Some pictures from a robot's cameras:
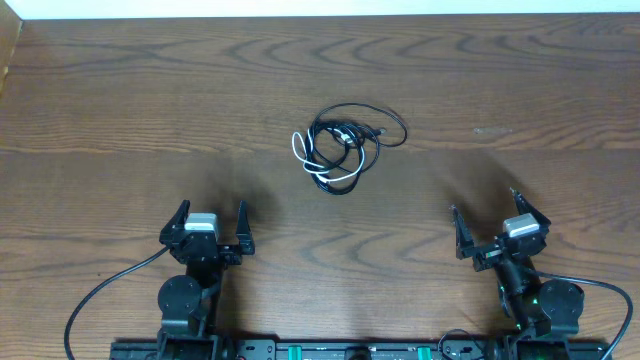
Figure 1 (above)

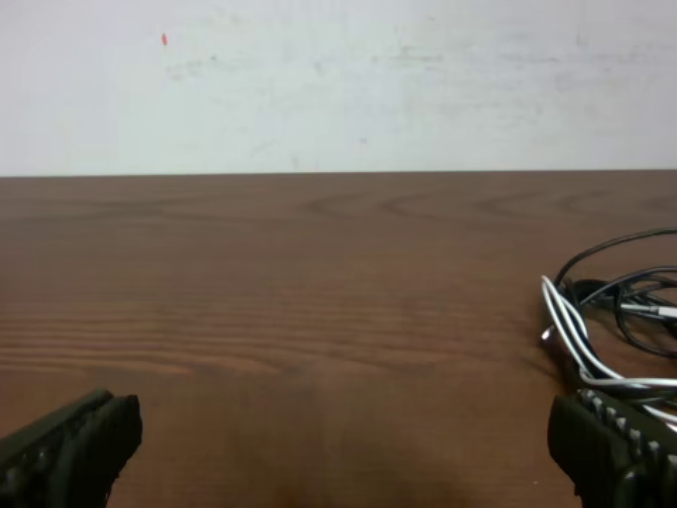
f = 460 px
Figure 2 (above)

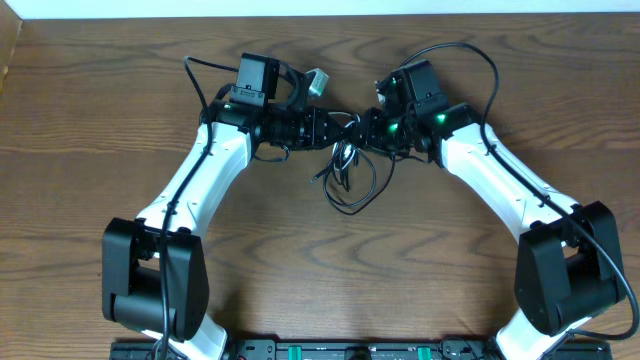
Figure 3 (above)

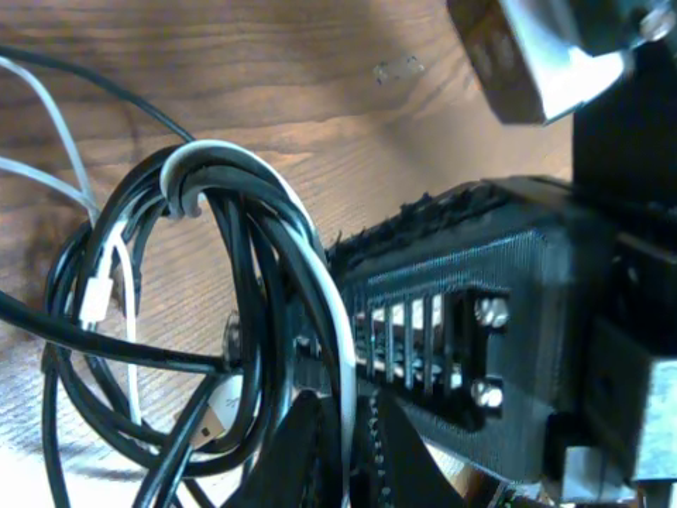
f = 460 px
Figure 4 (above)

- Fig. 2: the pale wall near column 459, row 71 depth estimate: 21.3 in
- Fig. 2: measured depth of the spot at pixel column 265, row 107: 22.4 in
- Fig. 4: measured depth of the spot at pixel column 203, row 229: 10.2 in
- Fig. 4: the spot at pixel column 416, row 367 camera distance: 4.3 in
